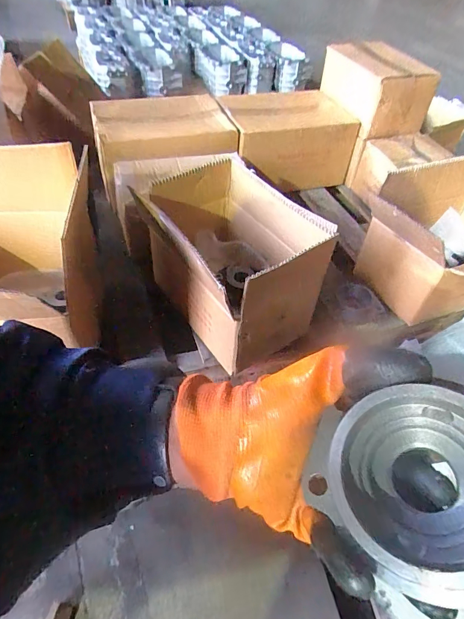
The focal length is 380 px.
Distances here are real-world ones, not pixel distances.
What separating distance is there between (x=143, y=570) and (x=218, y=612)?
140 millimetres

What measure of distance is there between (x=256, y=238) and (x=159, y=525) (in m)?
0.615

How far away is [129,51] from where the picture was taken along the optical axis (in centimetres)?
151.7

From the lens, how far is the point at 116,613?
0.603 meters

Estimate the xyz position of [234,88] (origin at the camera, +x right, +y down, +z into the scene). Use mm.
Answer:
(9, -922, 1567)

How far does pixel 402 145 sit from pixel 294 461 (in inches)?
43.64

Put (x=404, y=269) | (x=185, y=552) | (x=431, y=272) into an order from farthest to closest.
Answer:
1. (x=404, y=269)
2. (x=431, y=272)
3. (x=185, y=552)

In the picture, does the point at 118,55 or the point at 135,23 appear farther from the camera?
the point at 135,23

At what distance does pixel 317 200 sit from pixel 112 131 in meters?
0.621

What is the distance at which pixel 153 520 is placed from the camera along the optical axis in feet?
2.213

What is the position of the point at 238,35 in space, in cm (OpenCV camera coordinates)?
(2.9, -124.1, 170.4)

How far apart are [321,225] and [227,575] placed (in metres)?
0.611

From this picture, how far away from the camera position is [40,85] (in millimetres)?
1299

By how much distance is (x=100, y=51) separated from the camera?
153.9cm

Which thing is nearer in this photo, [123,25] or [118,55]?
[118,55]

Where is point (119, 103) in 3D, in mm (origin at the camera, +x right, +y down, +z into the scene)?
(-311, -567, 1033)

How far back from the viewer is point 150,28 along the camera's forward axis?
1679 mm

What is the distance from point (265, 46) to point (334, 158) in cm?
87.6

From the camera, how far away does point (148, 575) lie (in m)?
0.634

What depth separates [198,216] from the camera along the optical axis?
0.852 m

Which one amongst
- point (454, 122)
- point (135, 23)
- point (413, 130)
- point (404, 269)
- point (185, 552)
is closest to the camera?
point (185, 552)

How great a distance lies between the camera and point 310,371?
0.693 ft
